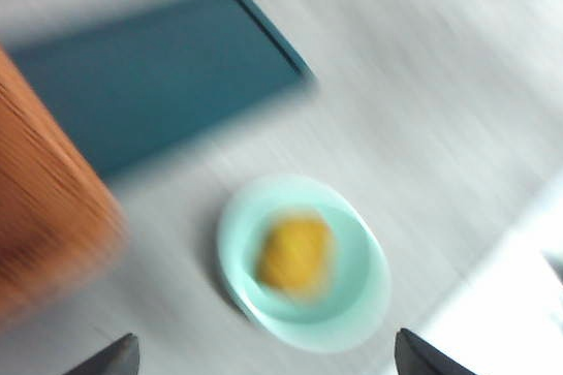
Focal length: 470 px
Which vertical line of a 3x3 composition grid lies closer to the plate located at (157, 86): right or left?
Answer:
left
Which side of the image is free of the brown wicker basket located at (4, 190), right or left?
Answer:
right
